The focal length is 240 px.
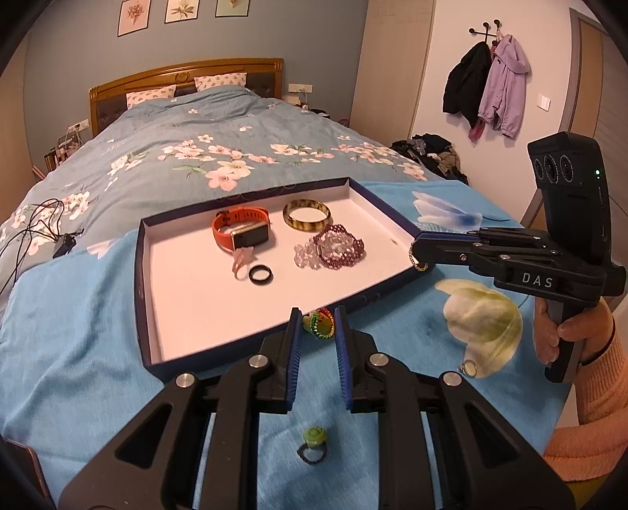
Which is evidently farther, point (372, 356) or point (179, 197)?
point (179, 197)

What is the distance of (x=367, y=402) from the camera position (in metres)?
0.065

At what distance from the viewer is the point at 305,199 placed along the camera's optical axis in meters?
0.326

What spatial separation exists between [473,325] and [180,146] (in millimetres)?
828

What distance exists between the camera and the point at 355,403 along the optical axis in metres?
0.066

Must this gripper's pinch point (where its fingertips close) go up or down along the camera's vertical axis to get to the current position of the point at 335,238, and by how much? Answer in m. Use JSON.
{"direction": "up", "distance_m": 0.050}

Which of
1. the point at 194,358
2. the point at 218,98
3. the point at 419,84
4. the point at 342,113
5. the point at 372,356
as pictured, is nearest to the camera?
the point at 372,356

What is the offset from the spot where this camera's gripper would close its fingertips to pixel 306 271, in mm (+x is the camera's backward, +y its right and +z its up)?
(-108, -10, 16)

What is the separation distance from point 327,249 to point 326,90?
2.510m

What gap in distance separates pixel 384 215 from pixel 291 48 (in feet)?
7.611

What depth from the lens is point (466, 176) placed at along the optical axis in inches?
56.46

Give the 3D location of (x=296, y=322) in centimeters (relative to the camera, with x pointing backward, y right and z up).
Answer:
(-10.7, -0.9, -3.2)

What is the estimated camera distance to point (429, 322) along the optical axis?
206 millimetres

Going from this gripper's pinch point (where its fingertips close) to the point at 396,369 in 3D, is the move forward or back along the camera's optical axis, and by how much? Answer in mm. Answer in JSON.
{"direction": "back", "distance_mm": 58}

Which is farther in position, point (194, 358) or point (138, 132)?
point (138, 132)

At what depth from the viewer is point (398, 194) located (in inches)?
15.48

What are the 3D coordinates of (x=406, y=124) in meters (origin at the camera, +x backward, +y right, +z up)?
(-1.805, 0.778, 1.120)

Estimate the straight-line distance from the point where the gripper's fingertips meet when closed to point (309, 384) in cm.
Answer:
6.4

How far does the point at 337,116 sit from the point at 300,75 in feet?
2.200

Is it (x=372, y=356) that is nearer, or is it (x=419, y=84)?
(x=372, y=356)

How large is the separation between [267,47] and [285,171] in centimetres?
197.0

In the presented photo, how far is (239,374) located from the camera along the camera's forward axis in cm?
7.1

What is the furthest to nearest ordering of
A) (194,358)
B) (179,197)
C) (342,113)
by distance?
(342,113) > (179,197) > (194,358)

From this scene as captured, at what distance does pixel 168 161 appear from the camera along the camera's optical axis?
0.491m

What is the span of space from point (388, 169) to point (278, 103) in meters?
1.291

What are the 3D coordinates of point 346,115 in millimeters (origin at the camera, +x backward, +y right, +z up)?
(-2425, 332, 1555)

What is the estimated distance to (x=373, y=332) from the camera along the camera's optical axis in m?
0.195
